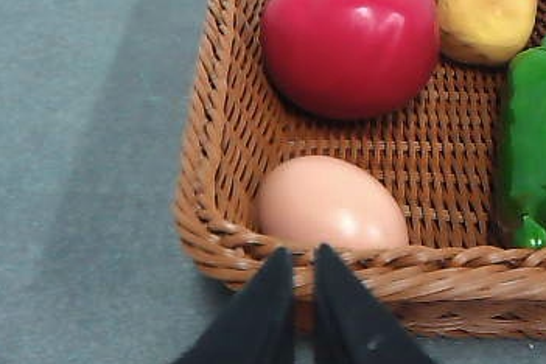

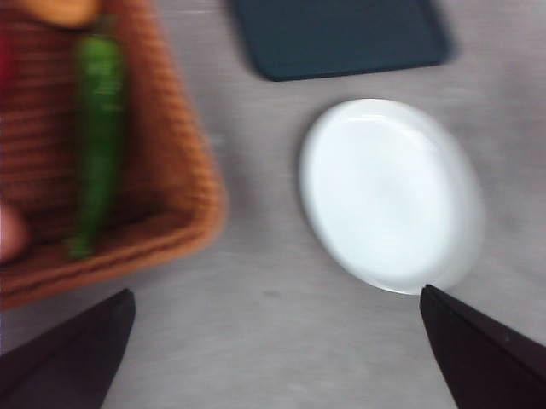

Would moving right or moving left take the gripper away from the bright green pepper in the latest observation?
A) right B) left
A
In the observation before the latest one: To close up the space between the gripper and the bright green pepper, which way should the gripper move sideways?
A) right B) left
A
